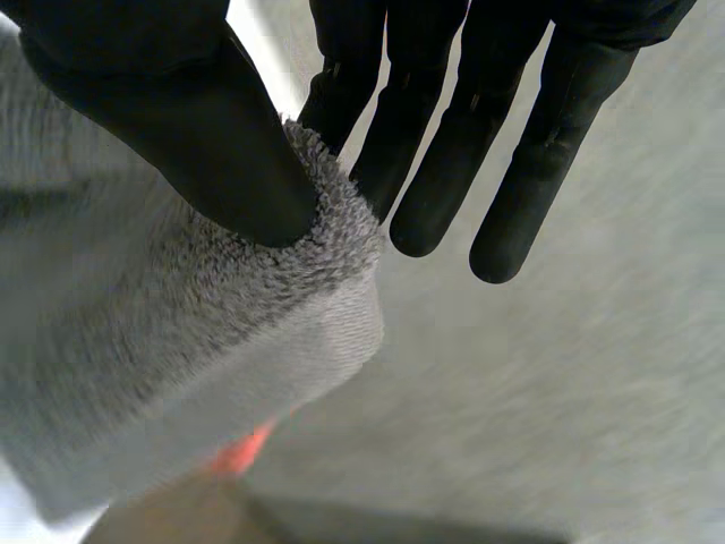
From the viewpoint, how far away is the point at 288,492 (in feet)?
3.894

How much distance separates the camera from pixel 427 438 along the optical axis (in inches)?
37.15

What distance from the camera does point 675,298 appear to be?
66.2 cm

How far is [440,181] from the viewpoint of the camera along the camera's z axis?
0.468 ft

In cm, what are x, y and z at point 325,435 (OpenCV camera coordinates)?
(-7.6, 38.3, 102.0)

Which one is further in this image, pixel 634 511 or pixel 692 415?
pixel 634 511

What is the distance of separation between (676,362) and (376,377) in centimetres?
51.3

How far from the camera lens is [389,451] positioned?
998mm

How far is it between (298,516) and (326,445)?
35.5 cm

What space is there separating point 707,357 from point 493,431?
1.270 ft

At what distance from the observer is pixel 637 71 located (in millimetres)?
526

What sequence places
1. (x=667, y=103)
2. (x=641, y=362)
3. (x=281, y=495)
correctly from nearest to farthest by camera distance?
(x=667, y=103)
(x=641, y=362)
(x=281, y=495)

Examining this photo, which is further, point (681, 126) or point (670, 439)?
point (670, 439)

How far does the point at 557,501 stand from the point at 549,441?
0.643ft

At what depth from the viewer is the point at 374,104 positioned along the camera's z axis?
615 millimetres

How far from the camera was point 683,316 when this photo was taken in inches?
26.57

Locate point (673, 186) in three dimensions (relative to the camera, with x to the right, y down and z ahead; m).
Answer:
(0.415, -0.108, 0.583)

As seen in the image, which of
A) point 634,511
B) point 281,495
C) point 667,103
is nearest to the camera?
point 667,103

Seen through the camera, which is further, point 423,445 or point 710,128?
point 423,445

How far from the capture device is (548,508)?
3.202ft

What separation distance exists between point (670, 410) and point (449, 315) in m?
0.422

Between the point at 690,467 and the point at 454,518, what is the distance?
0.517 m

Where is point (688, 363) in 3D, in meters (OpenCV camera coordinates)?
(0.532, 0.153, 0.714)
